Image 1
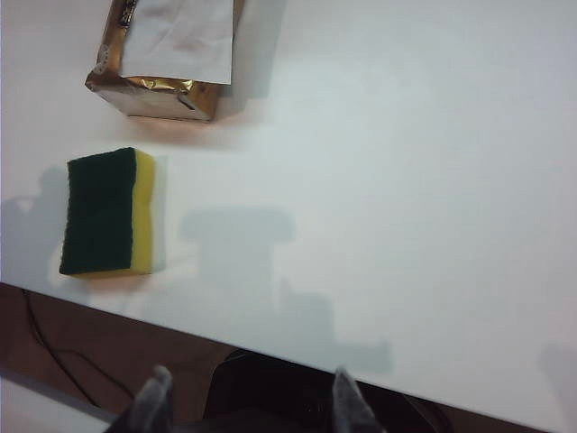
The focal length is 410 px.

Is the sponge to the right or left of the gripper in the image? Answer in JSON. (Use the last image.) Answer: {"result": "left"}
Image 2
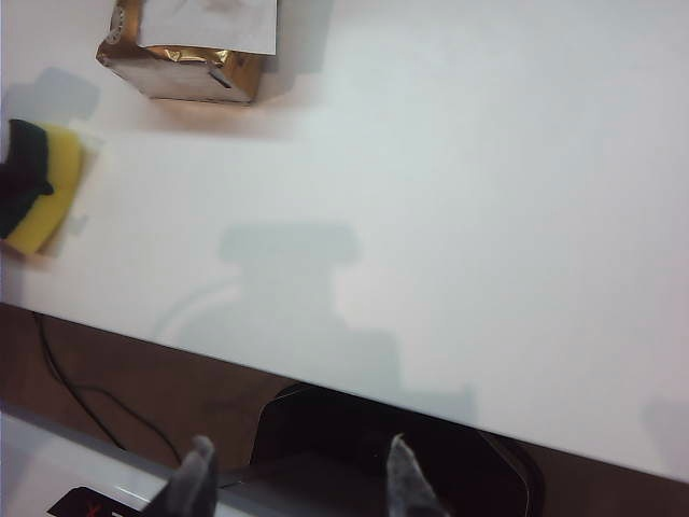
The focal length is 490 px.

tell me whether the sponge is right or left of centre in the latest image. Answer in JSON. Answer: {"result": "left"}
